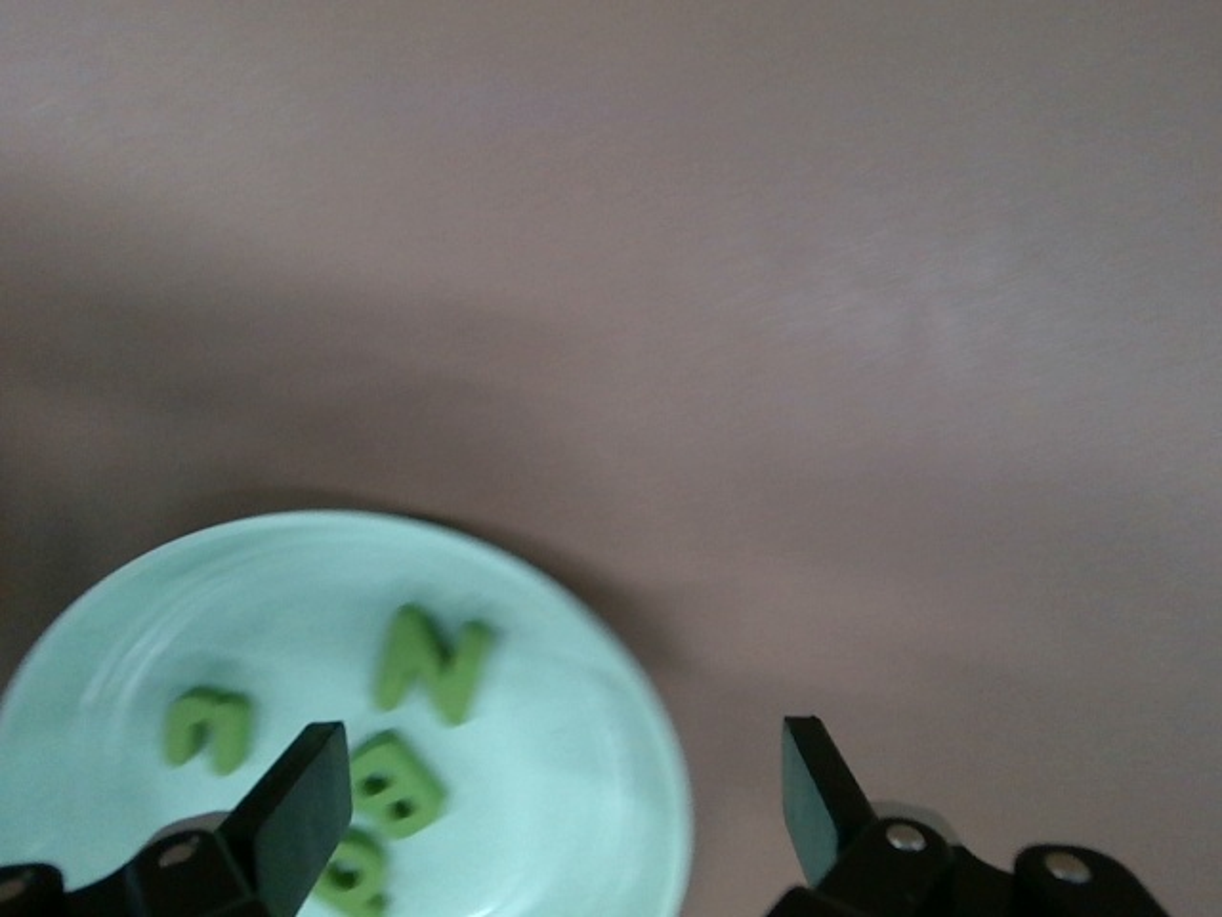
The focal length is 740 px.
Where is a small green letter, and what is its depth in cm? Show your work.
Location: (396, 791)
Edge pixels: (359, 751), (425, 825)
Apparent span = √((425 − 359)² + (825 − 751)²) = 99 px
Real span ≈ 3.1 cm
Depth = focal length × real span / apparent span = 740 × 3.1 / 99 = 23.2 cm
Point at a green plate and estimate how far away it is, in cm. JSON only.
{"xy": [566, 812], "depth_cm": 23.5}
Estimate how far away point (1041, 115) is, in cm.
20.6
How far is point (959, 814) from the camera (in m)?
0.248
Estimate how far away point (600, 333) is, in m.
0.213
